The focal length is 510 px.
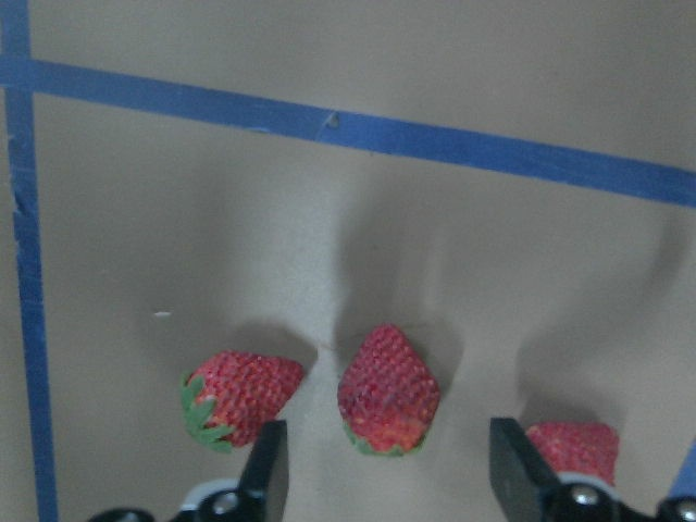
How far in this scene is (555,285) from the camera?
0.500 feet

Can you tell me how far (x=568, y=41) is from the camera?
5.13 inches

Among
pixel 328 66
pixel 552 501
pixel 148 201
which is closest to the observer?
pixel 552 501

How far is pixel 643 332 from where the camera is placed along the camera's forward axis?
15.3 centimetres

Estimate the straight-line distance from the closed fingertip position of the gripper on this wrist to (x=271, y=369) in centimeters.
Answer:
4.4

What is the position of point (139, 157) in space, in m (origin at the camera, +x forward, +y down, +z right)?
(0.158, -0.033, -0.066)

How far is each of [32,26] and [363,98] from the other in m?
0.102

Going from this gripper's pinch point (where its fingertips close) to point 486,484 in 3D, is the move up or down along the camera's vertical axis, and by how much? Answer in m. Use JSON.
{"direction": "down", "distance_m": 0.022}

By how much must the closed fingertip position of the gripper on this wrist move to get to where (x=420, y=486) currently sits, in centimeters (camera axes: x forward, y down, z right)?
(2.5, 2.4, 1.4)

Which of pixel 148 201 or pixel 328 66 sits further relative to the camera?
pixel 148 201

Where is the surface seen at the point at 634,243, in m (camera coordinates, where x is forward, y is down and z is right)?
(0.145, -0.006, 0.082)

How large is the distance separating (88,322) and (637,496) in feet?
0.664

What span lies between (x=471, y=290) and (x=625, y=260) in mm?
45

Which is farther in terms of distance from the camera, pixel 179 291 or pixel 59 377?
pixel 59 377

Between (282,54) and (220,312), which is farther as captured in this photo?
(220,312)

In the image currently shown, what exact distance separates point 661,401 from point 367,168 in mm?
119

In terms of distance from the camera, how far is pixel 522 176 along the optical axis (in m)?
0.143

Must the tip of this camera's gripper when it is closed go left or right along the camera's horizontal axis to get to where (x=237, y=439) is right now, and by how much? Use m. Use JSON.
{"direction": "left", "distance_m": 0.047}

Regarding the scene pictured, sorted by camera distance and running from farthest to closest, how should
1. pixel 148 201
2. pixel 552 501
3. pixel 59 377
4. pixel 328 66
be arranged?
pixel 59 377 > pixel 148 201 > pixel 328 66 > pixel 552 501

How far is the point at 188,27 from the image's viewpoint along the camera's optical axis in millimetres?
143

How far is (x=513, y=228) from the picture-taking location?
14.8 centimetres

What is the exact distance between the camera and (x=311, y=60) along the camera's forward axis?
141 mm

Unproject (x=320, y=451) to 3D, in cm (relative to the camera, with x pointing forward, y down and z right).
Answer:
(18.7, 7.0, -1.1)

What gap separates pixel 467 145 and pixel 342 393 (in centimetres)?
8.2

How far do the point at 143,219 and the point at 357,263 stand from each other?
7.2 centimetres

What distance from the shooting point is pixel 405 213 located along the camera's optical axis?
0.497 ft

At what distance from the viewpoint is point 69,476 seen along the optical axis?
210mm
